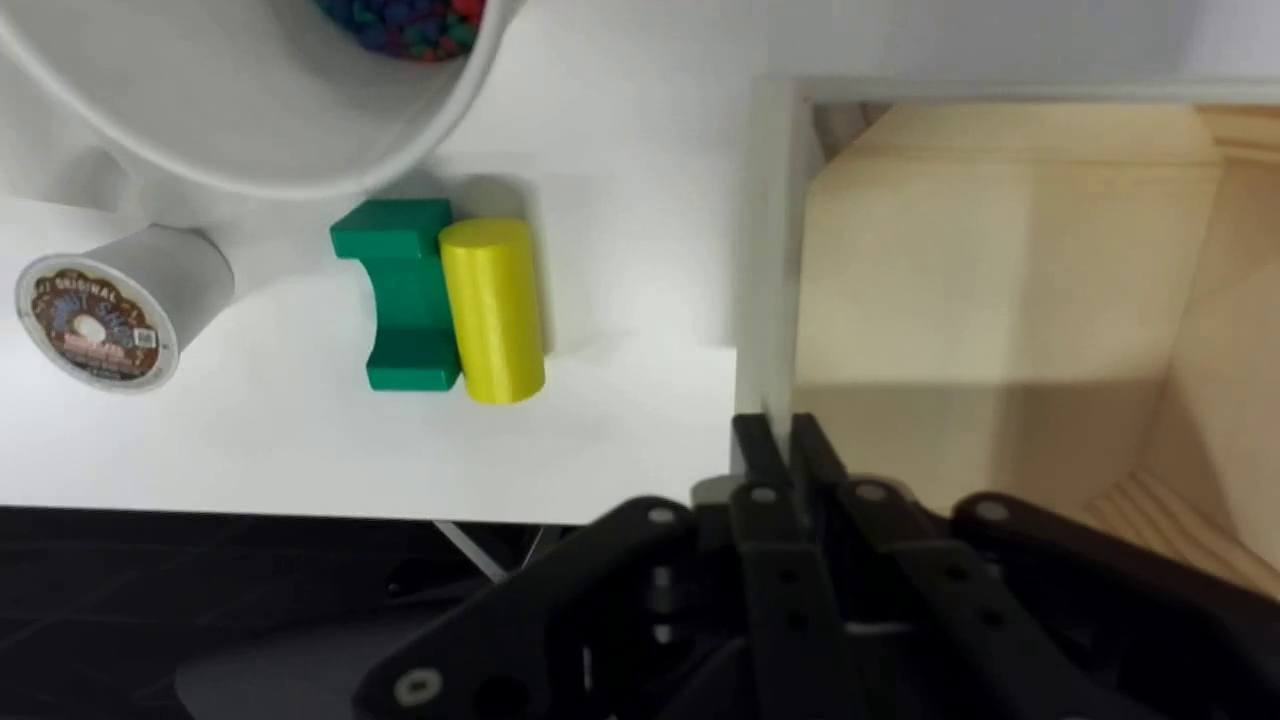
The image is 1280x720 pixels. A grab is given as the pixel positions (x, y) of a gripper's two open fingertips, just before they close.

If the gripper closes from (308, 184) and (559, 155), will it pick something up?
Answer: No

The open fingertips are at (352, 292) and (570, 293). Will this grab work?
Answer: Yes

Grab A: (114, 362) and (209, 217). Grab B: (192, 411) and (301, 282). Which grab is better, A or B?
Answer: A

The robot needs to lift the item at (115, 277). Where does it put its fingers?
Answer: [[61, 204], [231, 364]]

